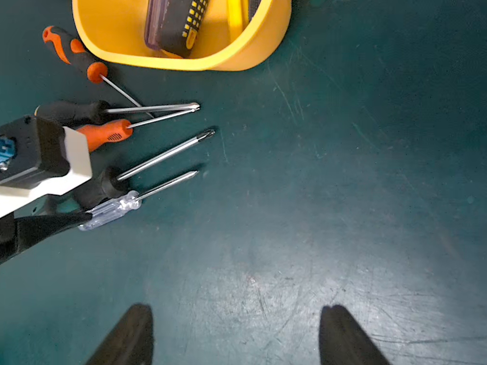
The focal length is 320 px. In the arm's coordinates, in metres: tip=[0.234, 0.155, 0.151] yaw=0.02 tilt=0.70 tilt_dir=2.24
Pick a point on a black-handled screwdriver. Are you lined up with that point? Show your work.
Black-handled screwdriver: pixel (188, 1)
Where the gripper would land, going straight down: (318, 236)
Offset right in the picture ≈ -0.091 m
Offset up in the picture ≈ 0.167 m
Picture right, in the arm's axes = (cos(yaw), sin(yaw)) = (cos(0.02), sin(0.02)) = (1.000, 0.020)
Picture up, in the arm's axes = (-sin(yaw), cos(yaw)) = (-0.020, 1.000)
Move = offset right × picture right + offset up × picture up = -0.091 × (1.000, 0.020) + 0.167 × (-0.020, 1.000) = (-0.094, 0.165) m
Target = tip + move = (0.234, 0.155) + (-0.094, 0.165) = (0.140, 0.320) m
Distance to move = √((-0.094)² + 0.165²) = 0.190 m
Lined up (within 0.02 m)? 0.190 ≥ 0.02, so no
